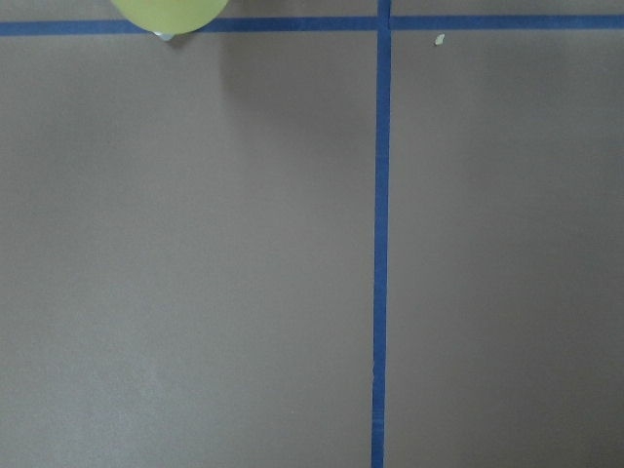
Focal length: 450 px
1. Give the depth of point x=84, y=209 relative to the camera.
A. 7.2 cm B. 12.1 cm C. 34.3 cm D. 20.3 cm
C.
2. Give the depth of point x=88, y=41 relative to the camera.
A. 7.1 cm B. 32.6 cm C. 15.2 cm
B.
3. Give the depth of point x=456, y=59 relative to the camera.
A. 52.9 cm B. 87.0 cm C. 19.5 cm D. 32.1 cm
D.
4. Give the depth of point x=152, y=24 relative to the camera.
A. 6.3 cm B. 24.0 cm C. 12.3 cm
B.
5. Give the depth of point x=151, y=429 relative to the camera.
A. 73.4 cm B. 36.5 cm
B.
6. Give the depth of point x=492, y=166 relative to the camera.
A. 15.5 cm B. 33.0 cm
B.
